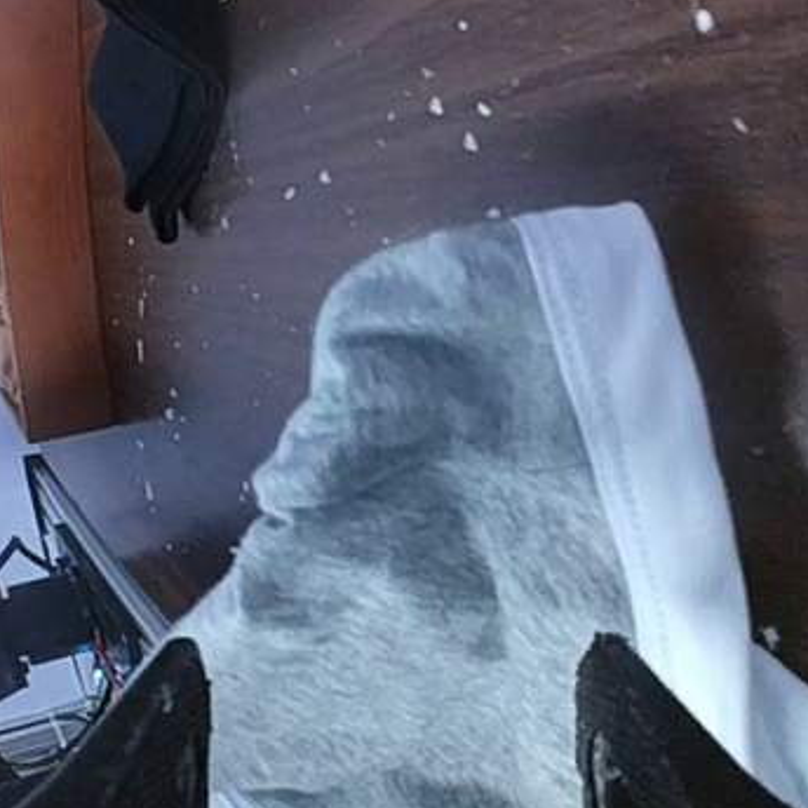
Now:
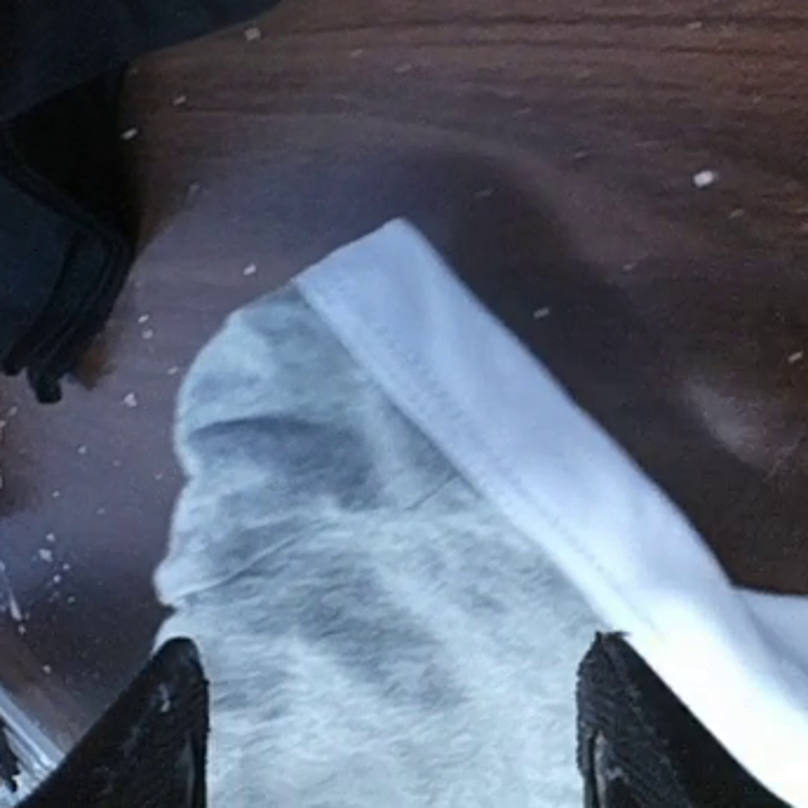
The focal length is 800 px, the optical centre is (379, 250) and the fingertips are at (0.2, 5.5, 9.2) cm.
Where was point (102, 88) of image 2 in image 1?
out of view
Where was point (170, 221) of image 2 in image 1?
[248, 55]
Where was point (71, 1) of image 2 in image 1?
out of view
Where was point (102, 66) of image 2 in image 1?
out of view
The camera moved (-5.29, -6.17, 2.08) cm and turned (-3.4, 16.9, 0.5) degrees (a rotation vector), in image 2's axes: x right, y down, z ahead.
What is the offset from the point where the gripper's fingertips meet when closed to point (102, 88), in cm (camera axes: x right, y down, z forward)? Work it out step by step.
Same point in image 1: out of view, so can't triangulate
Depth by eye: about 17.5 cm
Right of the camera: about -6.4 cm
Down from the camera: about -3.8 cm
Offset = (right, down, depth) - fingertips = (-6.4, -3.8, 17.5) - (0.2, 5.5, 9.2) = (-6.6, -9.3, 8.3) cm
If I closed now, would that point be between the fingertips? no
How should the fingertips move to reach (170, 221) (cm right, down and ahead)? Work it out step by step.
Same point in image 1: (248, 55)
Lens distortion: small
Corrected for the turn = (248, 55) rotated by (3.4, -16.9, -0.5) degrees = (-22, -17)
Shift in y = -17 - 221 = -238 px
Pixels from centre = -17 - 250 = -267 px
Depth = (focal length * move down - pixels from centre * move ahead) / shift = (800 * (-6.17) - (-267) * 2.08) / (-238) = (-4936 - (-555.36)) / (-238) = -4380.64 / (-238) = 18.4 cm
Right of the camera = (x - centre x) * depth / focal length = (170 - 379) * 18.4 / 800 = -4.8 cm
Down from the camera = (y - centre y) * depth / focal length = (221 - 250) * 18.4 / 800 = -0.7 cm
Offset = (right, down, depth) - fingertips = (-4.8, -0.7, 18.4) - (0.2, 5.5, 9.2) = (-5.0, -6.2, 9.2) cm
If I closed now, would that point be between the fingertips? no
